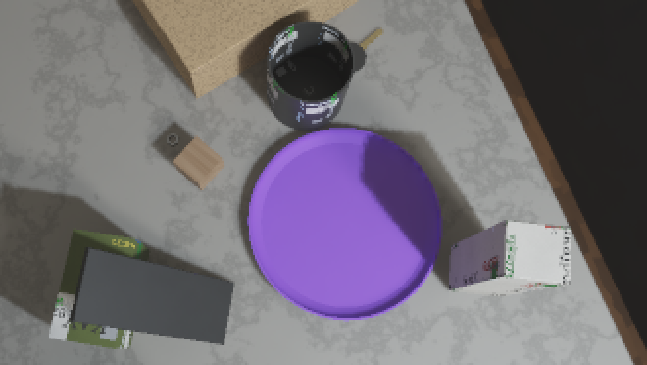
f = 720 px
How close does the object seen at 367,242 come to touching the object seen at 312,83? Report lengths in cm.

~0.5 cm.

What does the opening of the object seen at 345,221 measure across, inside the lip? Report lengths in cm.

~15.7 cm.

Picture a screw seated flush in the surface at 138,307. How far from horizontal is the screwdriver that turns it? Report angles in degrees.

~46 degrees.

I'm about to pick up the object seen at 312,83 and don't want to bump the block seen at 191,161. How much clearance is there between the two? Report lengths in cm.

~6.2 cm.

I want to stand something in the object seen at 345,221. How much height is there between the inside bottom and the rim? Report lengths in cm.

~0.9 cm.

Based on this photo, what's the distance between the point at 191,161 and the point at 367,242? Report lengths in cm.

~16.1 cm.

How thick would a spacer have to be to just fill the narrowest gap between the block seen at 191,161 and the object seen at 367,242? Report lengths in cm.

~3.3 cm.

